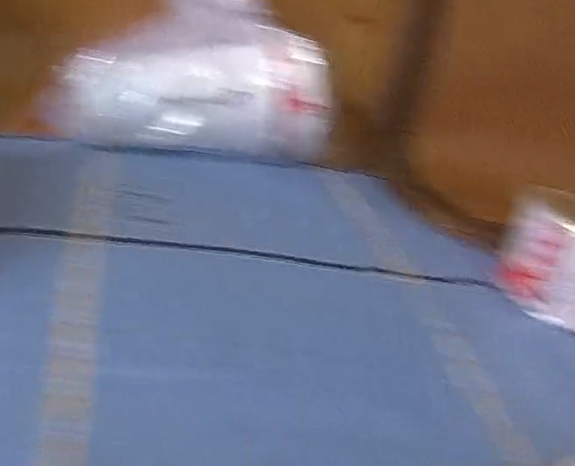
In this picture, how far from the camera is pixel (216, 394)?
The depth is 0.205 metres.
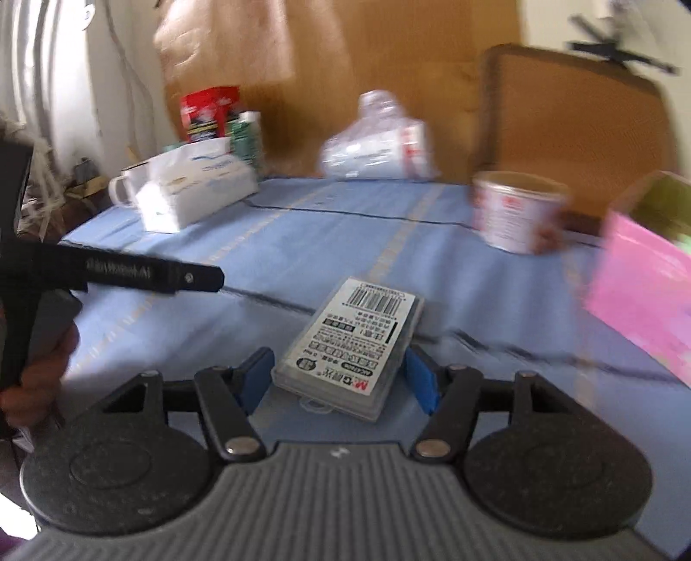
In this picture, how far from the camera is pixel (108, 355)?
The depth is 0.180 metres.
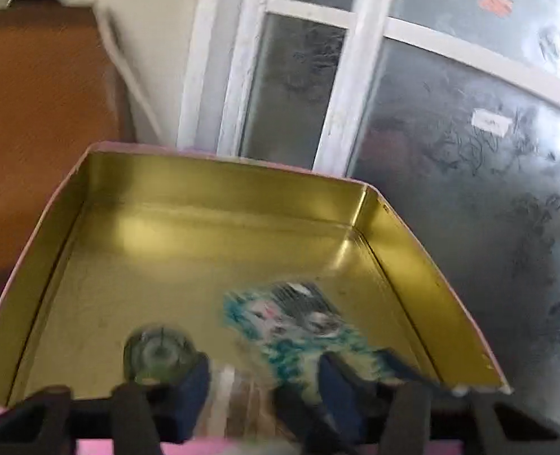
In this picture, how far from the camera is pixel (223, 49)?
The depth is 0.560 metres.
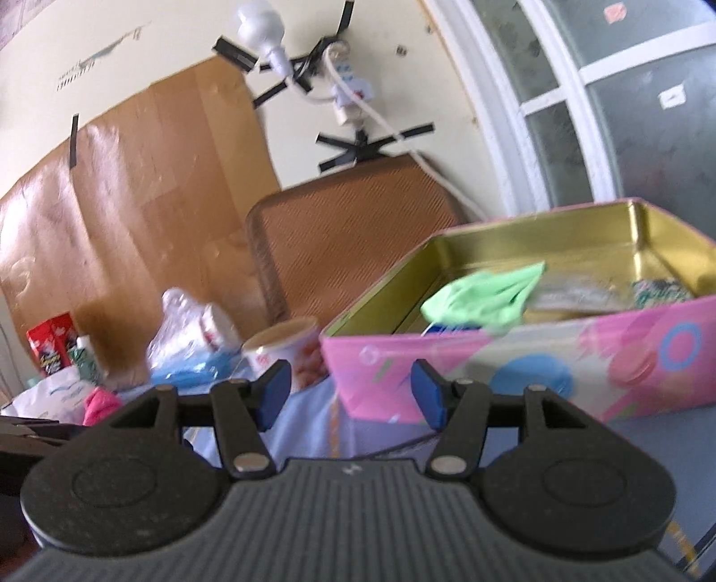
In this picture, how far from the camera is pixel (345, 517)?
The depth is 0.043 metres.
